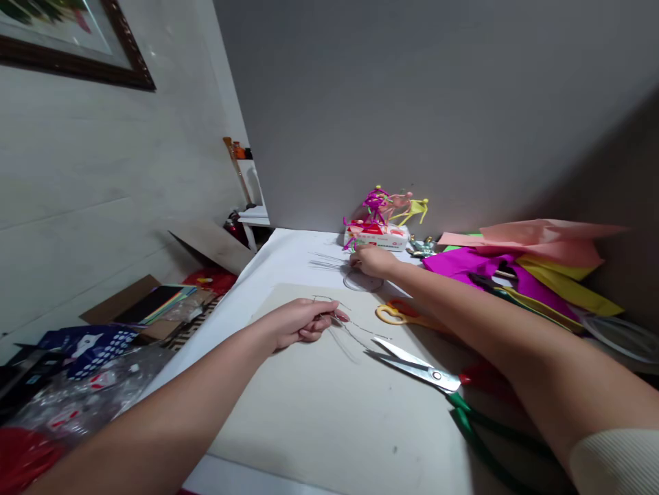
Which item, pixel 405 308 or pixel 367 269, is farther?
pixel 367 269

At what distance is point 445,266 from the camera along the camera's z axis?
0.474 m

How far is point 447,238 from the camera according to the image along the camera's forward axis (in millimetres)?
556

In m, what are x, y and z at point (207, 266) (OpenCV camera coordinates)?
(-0.878, 0.186, 1.567)

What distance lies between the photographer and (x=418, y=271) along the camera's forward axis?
34.6 centimetres

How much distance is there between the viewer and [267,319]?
0.276m

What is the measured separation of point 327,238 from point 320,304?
0.369m

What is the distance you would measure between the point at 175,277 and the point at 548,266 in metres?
1.731

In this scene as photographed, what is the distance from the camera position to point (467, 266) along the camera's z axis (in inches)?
18.48

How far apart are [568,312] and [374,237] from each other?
0.404 metres

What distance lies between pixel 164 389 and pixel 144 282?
1347 mm

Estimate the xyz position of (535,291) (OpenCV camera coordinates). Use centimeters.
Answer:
(40.0, 11.3, 40.2)

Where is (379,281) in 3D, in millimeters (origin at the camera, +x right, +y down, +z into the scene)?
(110, 99, 464)

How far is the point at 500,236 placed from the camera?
45.9cm

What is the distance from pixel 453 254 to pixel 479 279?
9.0cm

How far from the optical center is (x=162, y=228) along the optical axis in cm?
129.3

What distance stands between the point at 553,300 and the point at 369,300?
341mm

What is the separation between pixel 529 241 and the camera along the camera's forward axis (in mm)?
417

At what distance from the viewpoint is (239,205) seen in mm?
1998
